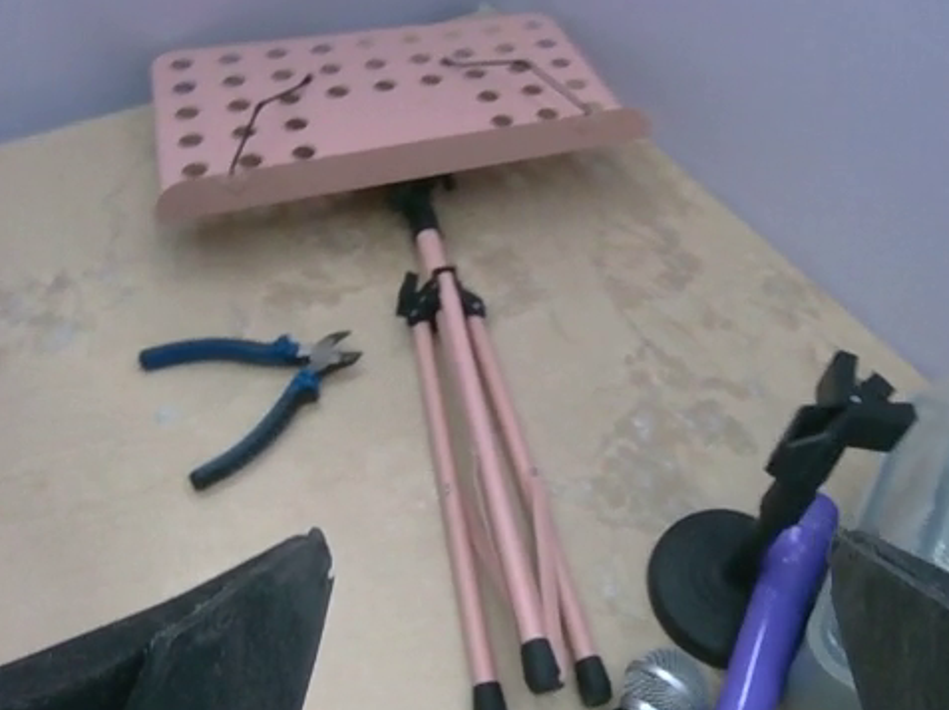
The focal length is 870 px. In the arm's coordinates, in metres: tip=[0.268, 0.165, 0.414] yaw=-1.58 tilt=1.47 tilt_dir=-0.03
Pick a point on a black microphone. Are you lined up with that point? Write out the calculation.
Black microphone: at (661, 703)
Where the gripper would land if lowered vertically: below the image
Offset right in the image ~ 0.101 m
Offset up in the image ~ 0.100 m
Image right, in the arm's axes = (cos(yaw), sin(yaw)) = (cos(-1.58), sin(-1.58)) = (-0.009, -1.000)
Image up, in the arm's axes = (-sin(yaw), cos(yaw)) = (1.000, -0.009)
Move = offset right * image right + offset up * image up = 0.101 * (-0.009, -1.000) + 0.100 * (1.000, -0.009) = (0.099, -0.102) m
New position = tip + move = (0.268, 0.165) + (0.099, -0.102) = (0.367, 0.063) m
Distance to move = sqrt(0.099**2 + (-0.102)**2) = 0.142 m
Lined up (within 0.02 m)? 0.142 >= 0.02, so no
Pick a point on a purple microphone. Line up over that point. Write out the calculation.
Purple microphone: at (766, 643)
Where the gripper would land if lowered vertically: below the image
Offset right in the image ~ 0.167 m
Offset up in the image ~ 0.136 m
Image right, in the arm's axes = (cos(yaw), sin(yaw)) = (cos(-1.58), sin(-1.58)) = (-0.009, -1.000)
Image up, in the arm's axes = (-sin(yaw), cos(yaw)) = (1.000, -0.009)
Move = offset right * image right + offset up * image up = 0.167 * (-0.009, -1.000) + 0.136 * (1.000, -0.009) = (0.134, -0.168) m
New position = tip + move = (0.268, 0.165) + (0.134, -0.168) = (0.402, -0.003) m
Distance to move = sqrt(0.134**2 + (-0.168)**2) = 0.215 m
Lined up before moving (within 0.02 m)? 0.215 >= 0.02, so no
